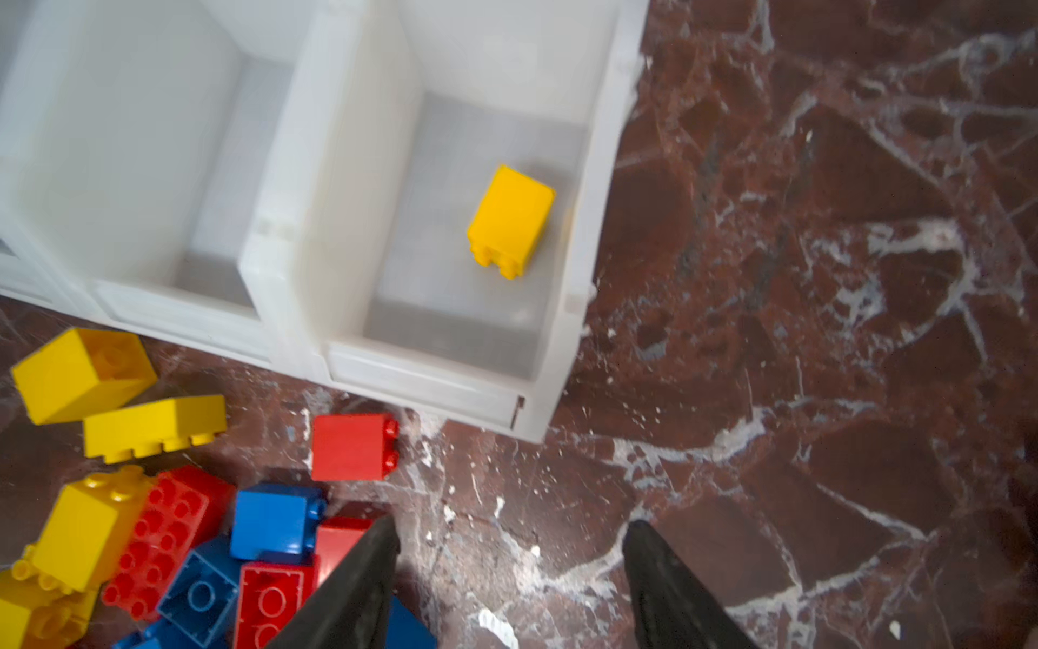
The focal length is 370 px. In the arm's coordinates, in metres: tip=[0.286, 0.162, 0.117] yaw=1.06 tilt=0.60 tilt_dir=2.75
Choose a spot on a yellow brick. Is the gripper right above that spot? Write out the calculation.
Yellow brick: pixel (506, 228)
Going straight down, the gripper lands at: (518, 449)
Gap right in the image ≈ -0.004 m
Gap up in the image ≈ 0.105 m
Image right, in the arm's axes = (cos(yaw), sin(yaw)) = (cos(1.06), sin(1.06)) = (0.489, 0.872)
Image up, in the arm's axes = (-sin(yaw), cos(yaw)) = (-0.872, 0.489)
Move = gap right × image right + gap up × image up = -0.004 × (0.489, 0.872) + 0.105 × (-0.872, 0.489) = (-0.094, 0.048) m
Goal = tip + move = (0.286, 0.162) + (-0.094, 0.048) = (0.192, 0.210) m
Length of the move = √((-0.094)² + 0.048²) = 0.106 m
Lined up (within 0.02 m)? 0.106 ≥ 0.02, so no
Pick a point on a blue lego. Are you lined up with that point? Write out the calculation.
Blue lego: pixel (279, 512)
Going straight down, the gripper lands at: (518, 449)
Gap right in the image ≈ -0.125 m
Gap up in the image ≈ -0.029 m
Image right, in the arm's axes = (cos(yaw), sin(yaw)) = (cos(1.06), sin(1.06)) = (0.489, 0.872)
Image up, in the arm's axes = (-sin(yaw), cos(yaw)) = (-0.872, 0.489)
Move = gap right × image right + gap up × image up = -0.125 × (0.489, 0.872) + (-0.029) × (-0.872, 0.489) = (-0.036, -0.123) m
Goal = tip + move = (0.286, 0.162) + (-0.036, -0.123) = (0.250, 0.039) m
Length of the move = √((-0.036)² + (-0.123)²) = 0.128 m
Lined up (within 0.02 m)? 0.128 ≥ 0.02, so no
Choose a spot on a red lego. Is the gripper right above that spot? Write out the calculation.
Red lego: pixel (189, 498)
Going straight down, the gripper lands at: (518, 449)
Gap right in the image ≈ -0.170 m
Gap up in the image ≈ -0.021 m
Image right, in the arm's axes = (cos(yaw), sin(yaw)) = (cos(1.06), sin(1.06)) = (0.489, 0.872)
Image up, in the arm's axes = (-sin(yaw), cos(yaw)) = (-0.872, 0.489)
Move = gap right × image right + gap up × image up = -0.170 × (0.489, 0.872) + (-0.021) × (-0.872, 0.489) = (-0.065, -0.159) m
Goal = tip + move = (0.286, 0.162) + (-0.065, -0.159) = (0.221, 0.003) m
Length of the move = √((-0.065)² + (-0.159)²) = 0.172 m
Lined up (within 0.02 m)? 0.172 ≥ 0.02, so no
